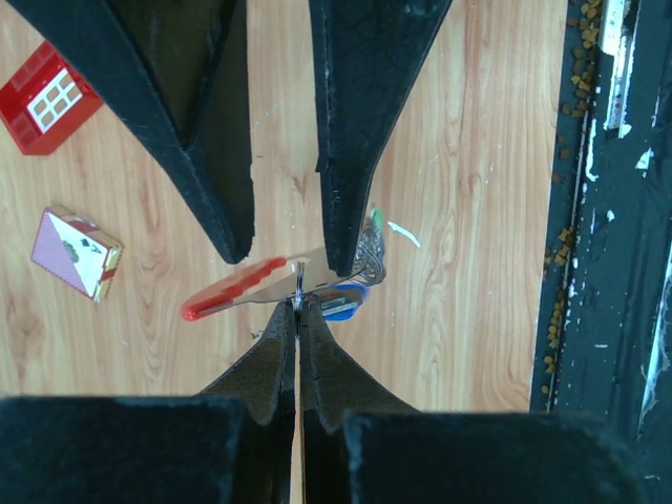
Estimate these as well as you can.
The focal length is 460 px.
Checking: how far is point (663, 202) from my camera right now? It's 348 millimeters away.
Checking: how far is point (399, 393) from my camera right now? It's 424 millimeters away.
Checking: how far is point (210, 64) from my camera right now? It's 94 millimeters away.
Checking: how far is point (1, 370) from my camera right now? It's 537 millimeters away.
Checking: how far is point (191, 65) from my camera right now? It's 85 millimeters away.
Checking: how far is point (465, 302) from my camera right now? It's 395 millimeters away.
